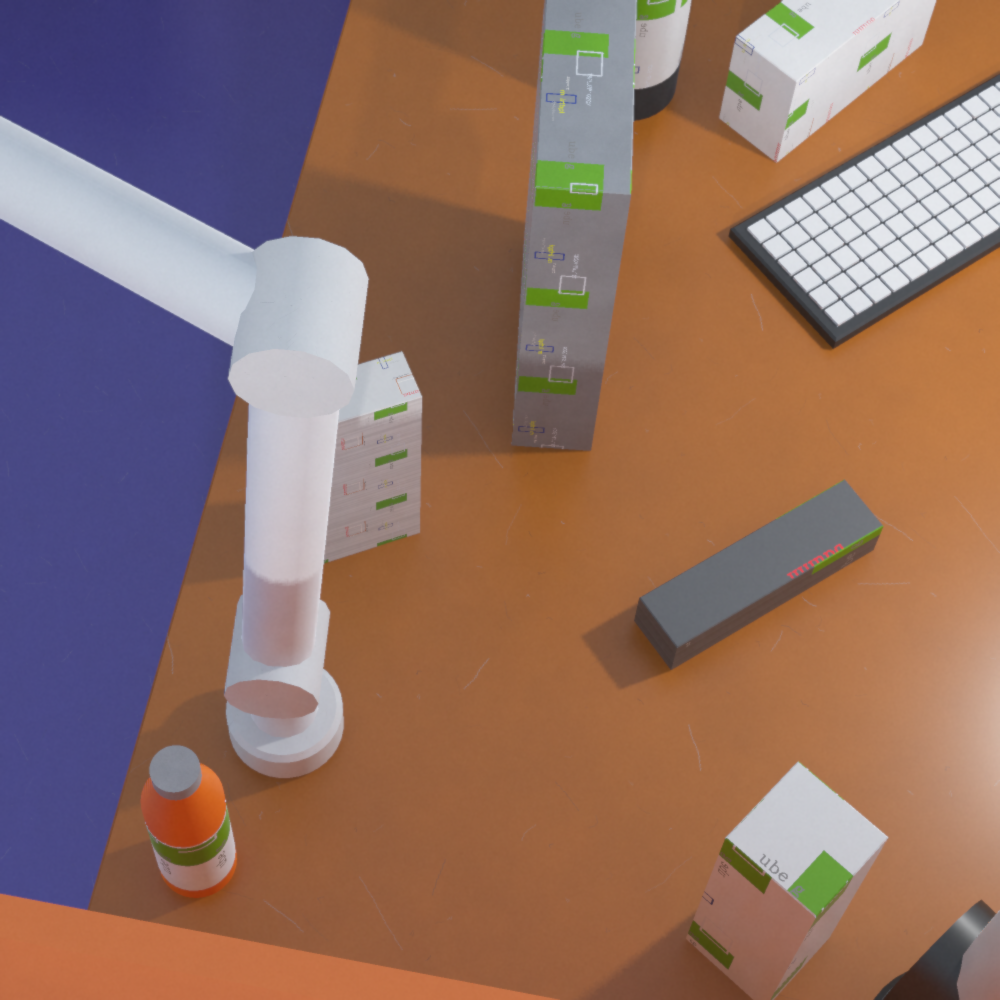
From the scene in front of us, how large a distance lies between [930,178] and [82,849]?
1.16 m

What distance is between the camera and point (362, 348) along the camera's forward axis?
61.94 inches

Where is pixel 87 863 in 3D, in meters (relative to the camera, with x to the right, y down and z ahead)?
(-0.441, 0.389, 2.199)

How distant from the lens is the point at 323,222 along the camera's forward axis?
1.63 meters

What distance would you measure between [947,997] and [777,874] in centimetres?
11.9

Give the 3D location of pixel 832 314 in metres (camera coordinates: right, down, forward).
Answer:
(0.257, -0.143, 1.586)

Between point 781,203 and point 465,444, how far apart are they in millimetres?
335

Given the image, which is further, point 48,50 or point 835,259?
point 48,50

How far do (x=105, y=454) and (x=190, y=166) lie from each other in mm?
441

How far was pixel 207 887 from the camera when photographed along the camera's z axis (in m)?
1.34

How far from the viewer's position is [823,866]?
118.2cm

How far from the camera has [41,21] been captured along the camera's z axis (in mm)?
2776

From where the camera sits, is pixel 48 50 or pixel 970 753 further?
pixel 48 50

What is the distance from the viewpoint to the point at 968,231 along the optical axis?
1.63 m

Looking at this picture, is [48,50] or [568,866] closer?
[568,866]

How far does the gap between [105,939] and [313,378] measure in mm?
275

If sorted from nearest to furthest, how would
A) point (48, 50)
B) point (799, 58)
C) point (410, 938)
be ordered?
point (410, 938)
point (799, 58)
point (48, 50)

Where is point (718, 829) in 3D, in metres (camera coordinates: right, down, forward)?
(0.148, 0.223, 1.393)

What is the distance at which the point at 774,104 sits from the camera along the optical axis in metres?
1.63

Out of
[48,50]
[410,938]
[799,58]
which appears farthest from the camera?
[48,50]

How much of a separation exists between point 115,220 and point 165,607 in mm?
1387

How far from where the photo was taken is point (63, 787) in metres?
2.24

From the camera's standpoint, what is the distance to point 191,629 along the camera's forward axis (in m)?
1.45
